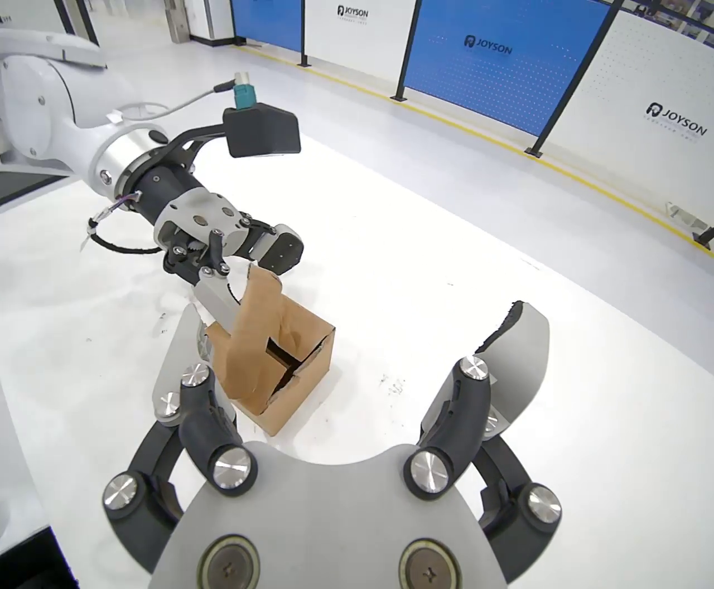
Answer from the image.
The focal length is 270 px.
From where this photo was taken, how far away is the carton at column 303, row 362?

roughly 21.0 cm

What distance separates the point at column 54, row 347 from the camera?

roughly 27.0 cm

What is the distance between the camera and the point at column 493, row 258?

roughly 39.0 cm

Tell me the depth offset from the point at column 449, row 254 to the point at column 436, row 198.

roughly 121.2 cm

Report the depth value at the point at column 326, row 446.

roughly 24.0 cm

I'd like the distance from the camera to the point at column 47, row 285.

roughly 31.1 cm

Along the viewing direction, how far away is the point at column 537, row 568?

roughly 19.4 cm

